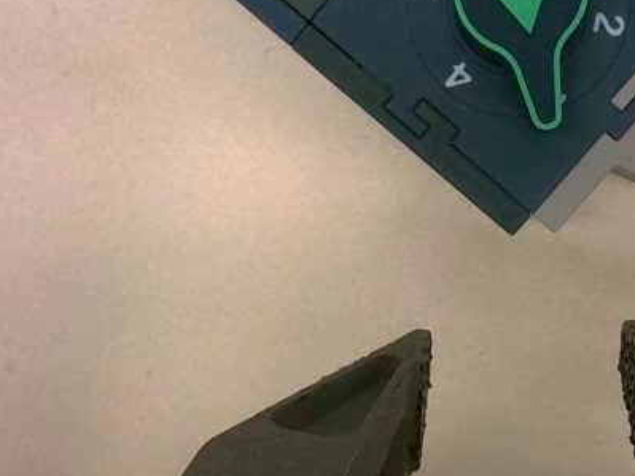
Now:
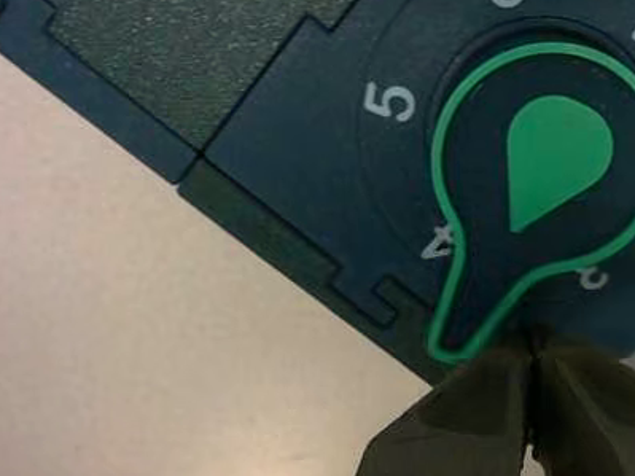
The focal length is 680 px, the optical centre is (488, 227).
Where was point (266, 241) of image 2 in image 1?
[345, 78]
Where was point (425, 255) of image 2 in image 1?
[448, 84]
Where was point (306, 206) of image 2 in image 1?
[372, 53]
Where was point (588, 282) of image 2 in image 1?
[552, 100]
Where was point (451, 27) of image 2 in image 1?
out of view
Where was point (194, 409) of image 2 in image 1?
[252, 332]
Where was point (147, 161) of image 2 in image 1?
[275, 28]
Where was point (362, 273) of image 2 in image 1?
[406, 98]
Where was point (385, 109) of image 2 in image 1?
out of view
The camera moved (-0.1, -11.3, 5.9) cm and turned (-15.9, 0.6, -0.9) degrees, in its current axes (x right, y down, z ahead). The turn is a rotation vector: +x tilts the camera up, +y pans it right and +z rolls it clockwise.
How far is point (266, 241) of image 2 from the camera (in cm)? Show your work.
Same point in image 1: (345, 78)
Lens distortion: small
Corrected for the turn = (345, 78) rotated by (15.9, -0.6, 0.9) degrees = (326, -142)
Disparity in y = -142 − 241 = -383 px
Pixels from centre = -142 − 227 = -369 px
Depth = (focal length × move down − pixels from centre × move ahead) / disparity = (680 × (-11.3) − (-369) × 5.9) / (-383) = (-7684 − (-2177.1)) / (-383) = -5506.9 / (-383) = 14.4 cm
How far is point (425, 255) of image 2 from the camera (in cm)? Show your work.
Same point in image 1: (448, 84)
Lens distortion: small
Corrected for the turn = (448, 84) rotated by (15.9, -0.6, 0.9) degrees = (440, -132)
Disparity in y = -132 − 255 = -387 px
Pixels from centre = -132 − 227 = -359 px
Depth = (focal length × move down − pixels from centre × move ahead) / disparity = (680 × (-11.3) − (-359) × 5.9) / (-387) = (-7684 − (-2118.1)) / (-387) = -5565.9 / (-387) = 14.4 cm
